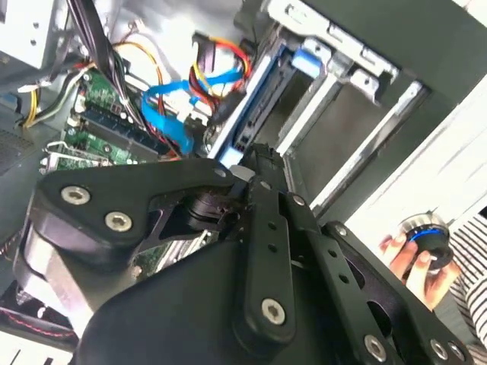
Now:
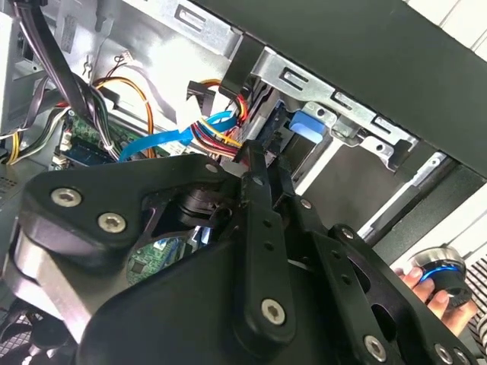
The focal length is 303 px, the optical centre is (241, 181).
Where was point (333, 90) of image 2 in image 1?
[328, 23]
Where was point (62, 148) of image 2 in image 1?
[77, 110]
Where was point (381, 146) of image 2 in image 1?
[368, 80]
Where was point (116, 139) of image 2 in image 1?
[130, 95]
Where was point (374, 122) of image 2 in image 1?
[361, 53]
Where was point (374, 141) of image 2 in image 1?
[362, 75]
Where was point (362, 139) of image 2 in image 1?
[352, 74]
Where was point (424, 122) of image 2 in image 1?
[402, 52]
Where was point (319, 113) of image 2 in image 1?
[316, 50]
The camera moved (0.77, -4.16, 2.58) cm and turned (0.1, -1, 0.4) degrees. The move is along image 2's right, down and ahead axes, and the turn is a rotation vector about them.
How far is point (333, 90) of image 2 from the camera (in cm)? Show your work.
Match in image 1: (328, 23)
Lens distortion: small
With the camera's turn undone = (328, 23) rotated by (-0.1, 1, -0.4) degrees = (333, 22)
Parallax in y = 22 - 90 = -68 px
Pixels from centre = 22 - 181 = -159 px
Depth = (focal length * move down - pixels from centre * move ahead) / parallax = (303 * (-4.16) - (-159) * 2.58) / (-68) = (-1260.48 - (-410.22)) / (-68) = -850.26 / (-68) = 12.5 cm
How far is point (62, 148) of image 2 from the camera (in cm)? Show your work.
Match in image 1: (77, 110)
Lens distortion: small
With the camera's turn undone = (77, 110) rotated by (-0.1, 1, -0.4) degrees = (83, 112)
Parallax in y = 112 - 148 = -36 px
Pixels from centre = 112 - 181 = -69 px
Depth = (focal length * move down - pixels from centre * move ahead) / parallax = (303 * (-4.16) - (-69) * 2.58) / (-36) = (-1260.48 - (-178.02)) / (-36) = -1082.46 / (-36) = 30.1 cm
